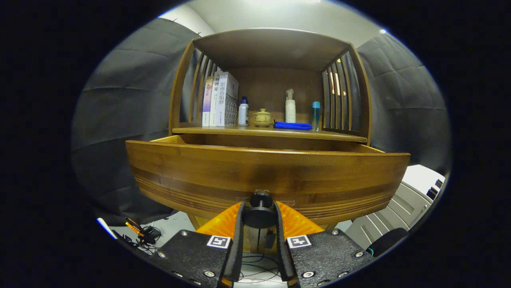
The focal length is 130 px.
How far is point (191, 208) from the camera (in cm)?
16.0
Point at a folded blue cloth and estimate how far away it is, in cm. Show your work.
Position in the image: (292, 125)
Endpoints: (274, 124), (312, 127)
Span in pixels = √((312 − 274)² + (127 − 124)²) = 38 px
Physical span ≈ 13.8 cm
Depth = focal length × physical span ÷ span in pixels = 130 × 13.8 ÷ 38 = 47.2 cm
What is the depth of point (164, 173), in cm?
15.6
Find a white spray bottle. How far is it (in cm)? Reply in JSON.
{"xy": [290, 106], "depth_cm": 51.2}
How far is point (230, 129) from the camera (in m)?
0.292
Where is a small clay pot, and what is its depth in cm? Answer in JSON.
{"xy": [262, 118], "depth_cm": 49.9}
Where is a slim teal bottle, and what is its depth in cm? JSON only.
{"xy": [315, 115], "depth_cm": 50.2}
